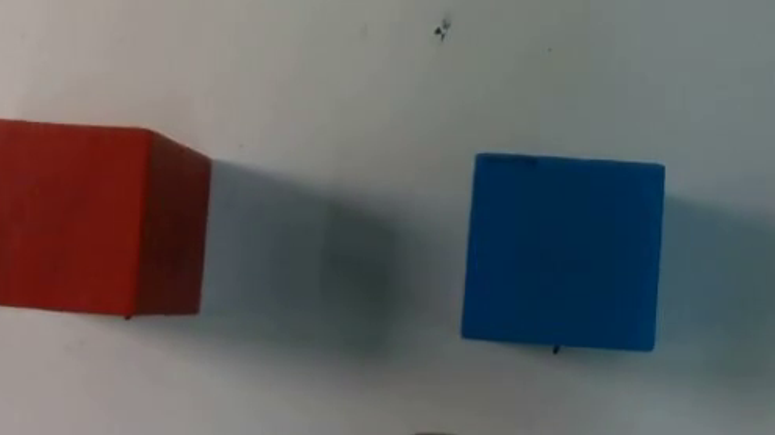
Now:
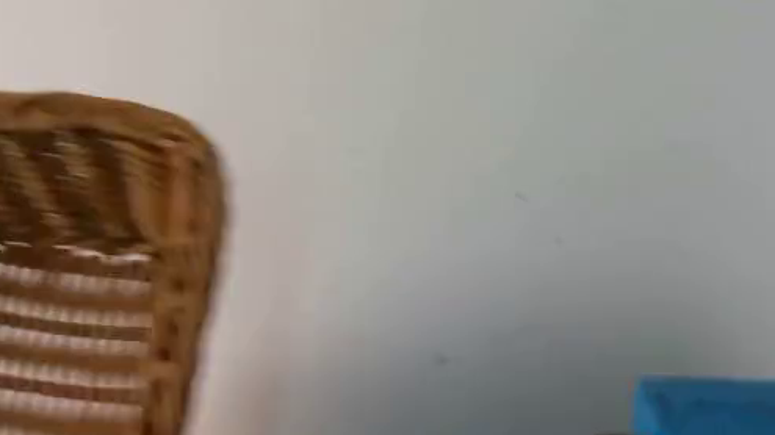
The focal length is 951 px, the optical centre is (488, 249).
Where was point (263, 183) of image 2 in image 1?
out of view
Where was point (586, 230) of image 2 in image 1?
out of view
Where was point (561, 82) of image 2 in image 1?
out of view
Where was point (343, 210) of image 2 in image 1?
out of view
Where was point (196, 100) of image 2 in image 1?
out of view
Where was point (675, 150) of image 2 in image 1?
out of view
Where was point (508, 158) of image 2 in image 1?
out of view
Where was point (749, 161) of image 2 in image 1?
out of view
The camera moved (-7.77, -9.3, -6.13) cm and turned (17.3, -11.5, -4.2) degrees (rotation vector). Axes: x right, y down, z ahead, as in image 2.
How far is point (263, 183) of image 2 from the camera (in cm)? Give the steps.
In image 1: out of view, so can't triangulate
Depth by eye: about 48.1 cm
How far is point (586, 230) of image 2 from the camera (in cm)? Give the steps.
In image 1: out of view, so can't triangulate
Depth by eye: about 43.7 cm
